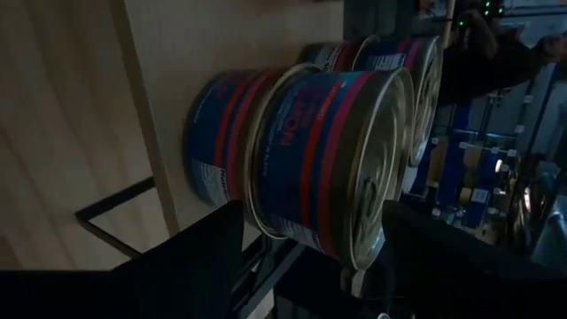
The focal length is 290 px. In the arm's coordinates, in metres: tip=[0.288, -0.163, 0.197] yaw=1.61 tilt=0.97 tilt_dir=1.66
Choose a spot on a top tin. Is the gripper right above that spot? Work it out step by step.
Top tin: pixel (341, 151)
Going straight down, the gripper lands at: (313, 209)
Offset right in the image ≈ 0.007 m
Offset up in the image ≈ 0.022 m
Image right, in the arm's axes = (cos(yaw), sin(yaw)) = (cos(1.61), sin(1.61)) = (-0.039, 0.999)
Image up, in the arm's axes = (-sin(yaw), cos(yaw)) = (-0.999, -0.039)
Move = offset right · image right + offset up · image up = 0.007 · (-0.039, 0.999) + 0.022 · (-0.999, -0.039) = (-0.022, 0.006) m
New position = tip + move = (0.288, -0.163) + (-0.022, 0.006) = (0.266, -0.157) m
Length of the move = √((-0.022)² + 0.006²) = 0.023 m
Lined up (within 0.02 m)? 0.023 ≥ 0.02, so no
